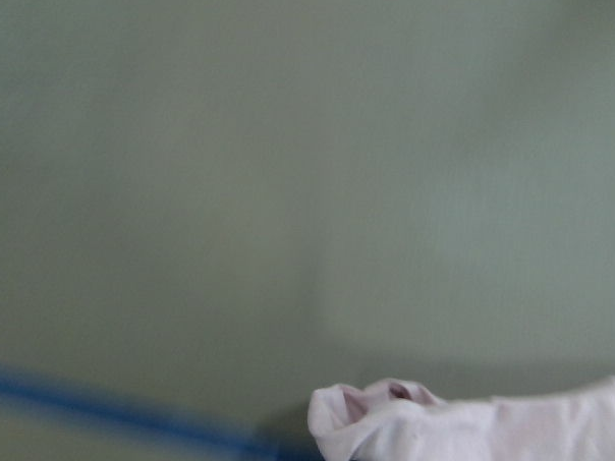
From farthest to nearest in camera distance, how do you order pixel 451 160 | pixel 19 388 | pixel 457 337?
pixel 451 160, pixel 457 337, pixel 19 388

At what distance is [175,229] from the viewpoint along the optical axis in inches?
7.94

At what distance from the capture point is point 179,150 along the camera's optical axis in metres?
0.212

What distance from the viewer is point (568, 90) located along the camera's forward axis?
0.254 m

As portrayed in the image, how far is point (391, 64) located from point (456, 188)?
71mm

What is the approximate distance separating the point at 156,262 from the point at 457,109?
16.3cm

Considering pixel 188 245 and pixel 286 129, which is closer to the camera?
pixel 188 245

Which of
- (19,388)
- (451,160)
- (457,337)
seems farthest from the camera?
(451,160)

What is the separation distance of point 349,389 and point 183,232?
0.309 feet

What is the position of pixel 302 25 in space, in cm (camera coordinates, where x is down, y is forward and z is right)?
(-10.3, 24.0, -0.2)

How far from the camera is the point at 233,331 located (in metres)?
0.193

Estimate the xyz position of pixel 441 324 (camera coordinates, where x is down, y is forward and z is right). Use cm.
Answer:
(4.1, 20.7, 5.8)

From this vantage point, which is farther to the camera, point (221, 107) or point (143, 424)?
point (221, 107)

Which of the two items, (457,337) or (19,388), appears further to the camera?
(457,337)

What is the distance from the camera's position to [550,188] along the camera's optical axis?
0.772 feet

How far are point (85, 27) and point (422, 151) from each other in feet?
0.557

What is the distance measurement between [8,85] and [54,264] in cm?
8.5

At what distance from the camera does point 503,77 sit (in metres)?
0.250

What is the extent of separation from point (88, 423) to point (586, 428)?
201 mm

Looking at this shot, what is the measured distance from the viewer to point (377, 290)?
0.678ft

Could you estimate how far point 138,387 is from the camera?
0.598 feet

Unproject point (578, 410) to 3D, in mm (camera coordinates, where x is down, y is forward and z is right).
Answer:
(76, 200, 115)

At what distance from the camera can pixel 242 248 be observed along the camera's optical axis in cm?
20.3
